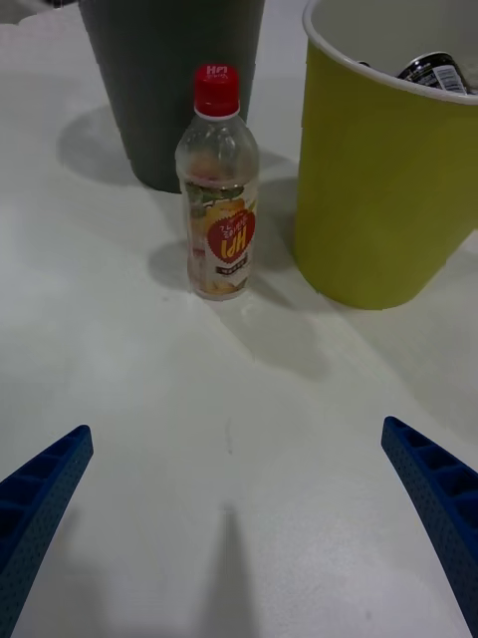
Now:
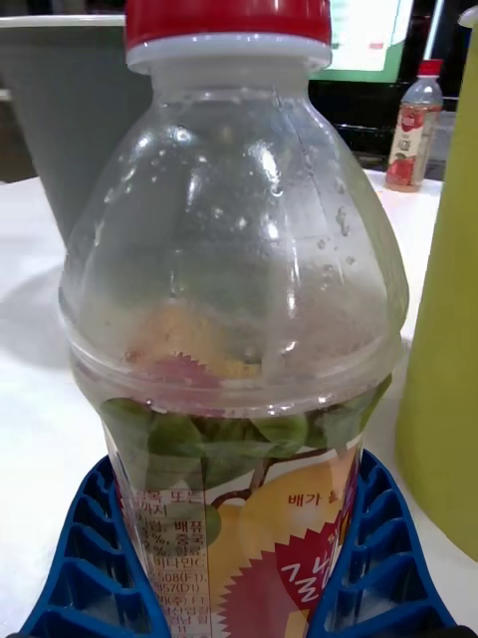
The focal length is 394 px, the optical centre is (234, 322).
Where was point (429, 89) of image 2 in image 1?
out of view
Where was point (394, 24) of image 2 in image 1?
out of view
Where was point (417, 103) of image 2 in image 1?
out of view
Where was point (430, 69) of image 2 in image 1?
out of view
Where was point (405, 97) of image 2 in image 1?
out of view
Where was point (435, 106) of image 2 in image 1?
out of view
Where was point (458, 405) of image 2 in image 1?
[303, 203]
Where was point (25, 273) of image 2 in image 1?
[74, 112]
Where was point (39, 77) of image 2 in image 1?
[102, 2]
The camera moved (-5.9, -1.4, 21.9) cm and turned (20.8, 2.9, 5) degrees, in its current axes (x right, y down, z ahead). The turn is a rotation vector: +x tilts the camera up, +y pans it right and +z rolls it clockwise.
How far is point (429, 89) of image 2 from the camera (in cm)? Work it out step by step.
Same point in image 1: out of view, so can't triangulate
Estimated depth ≈ 66.8 cm
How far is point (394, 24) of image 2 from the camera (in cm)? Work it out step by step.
Same point in image 1: out of view, so can't triangulate
Estimated depth ≈ 374.6 cm
